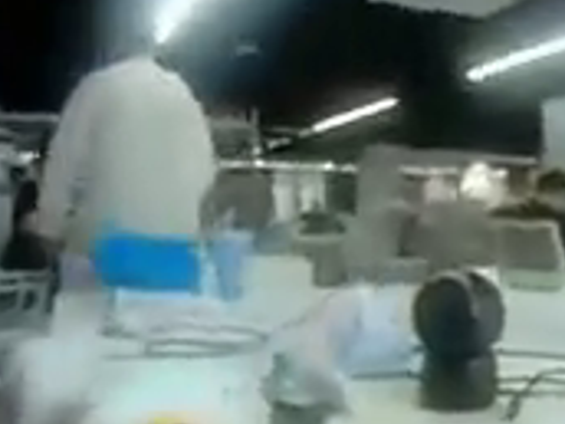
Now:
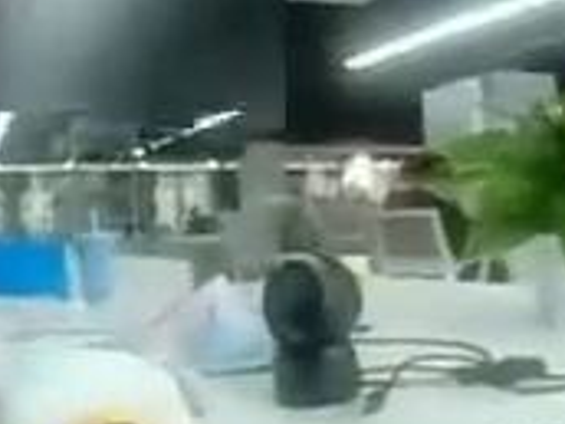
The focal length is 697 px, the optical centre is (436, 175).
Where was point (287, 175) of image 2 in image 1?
[405, 180]
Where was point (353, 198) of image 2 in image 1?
[470, 205]
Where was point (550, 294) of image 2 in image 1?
out of view
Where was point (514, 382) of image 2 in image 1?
out of view
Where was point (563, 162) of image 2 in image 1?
out of view
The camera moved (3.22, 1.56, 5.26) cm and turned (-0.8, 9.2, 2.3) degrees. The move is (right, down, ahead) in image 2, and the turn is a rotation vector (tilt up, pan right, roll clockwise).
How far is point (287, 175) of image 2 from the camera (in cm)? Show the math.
Same point in image 1: (405, 180)
Lens distortion: small
Corrected for the turn = (405, 180) rotated by (0.8, -9.2, -2.3) degrees = (291, 174)
Disparity in x = 291 - 287 = 4 px, too small to triangulate
Depth ≈ 531.1 cm
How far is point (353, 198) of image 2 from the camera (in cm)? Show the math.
Same point in image 1: (470, 205)
Lens distortion: small
Corrected for the turn = (470, 205) rotated by (0.8, -9.2, -2.3) degrees = (359, 196)
Disparity in x = 359 - 353 = 6 px, too small to triangulate
Depth ≈ 524.0 cm
